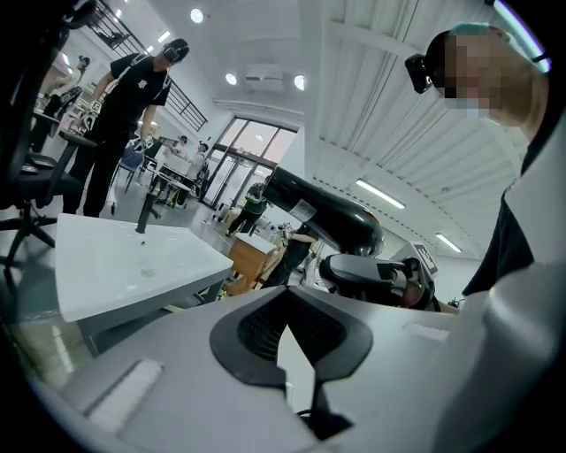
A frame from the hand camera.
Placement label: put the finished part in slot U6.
Input: Estimate the distance between the camera and the spot near (327, 212). Reply in plain English.
Output: The spot near (327, 212) is at a depth of 17 cm.
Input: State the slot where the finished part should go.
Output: The finished part should go in slot U6.
Input: I'm wondering how far the spot at pixel (220, 118) is from the spot at pixel (228, 180). Reply in plain English.
Output: As the crow flies, the spot at pixel (228, 180) to the spot at pixel (220, 118) is 314 cm.
Input: how far between the spot at pixel (217, 171) and the spot near (327, 212)
Reply in plain English.
Output: The real-world distance between the spot at pixel (217, 171) and the spot near (327, 212) is approximately 553 cm.
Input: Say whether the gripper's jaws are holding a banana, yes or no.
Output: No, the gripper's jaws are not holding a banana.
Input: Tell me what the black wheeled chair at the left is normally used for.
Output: It is normally used for sitting on, such as at a desk.
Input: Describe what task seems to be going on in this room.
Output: People seem to be operating or testing robotic equipment in a workshop-like room.
